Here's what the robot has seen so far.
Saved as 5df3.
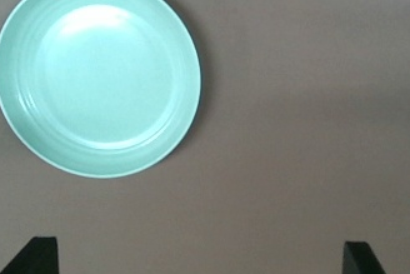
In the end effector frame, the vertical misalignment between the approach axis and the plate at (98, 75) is 4.2 centimeters up.
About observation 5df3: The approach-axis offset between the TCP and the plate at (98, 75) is 32.3 centimeters.
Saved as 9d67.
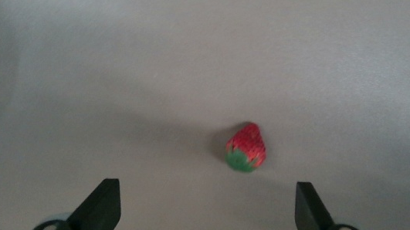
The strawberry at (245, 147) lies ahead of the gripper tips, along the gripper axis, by 5.4 centimeters.
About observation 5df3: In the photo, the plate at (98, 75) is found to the left of the gripper.
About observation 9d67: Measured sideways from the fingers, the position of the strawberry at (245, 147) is 2.3 centimeters to the right.
